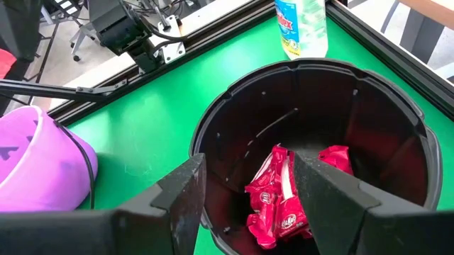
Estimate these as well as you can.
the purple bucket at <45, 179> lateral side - Left
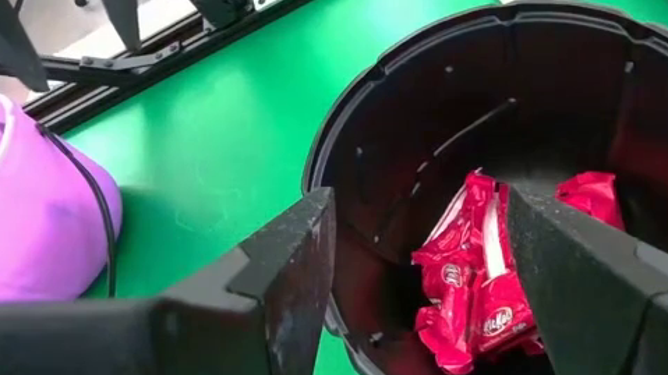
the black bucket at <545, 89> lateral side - Right
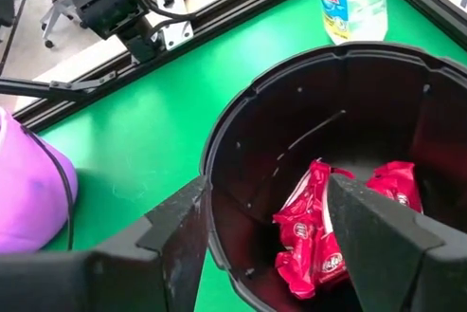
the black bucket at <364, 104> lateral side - Right
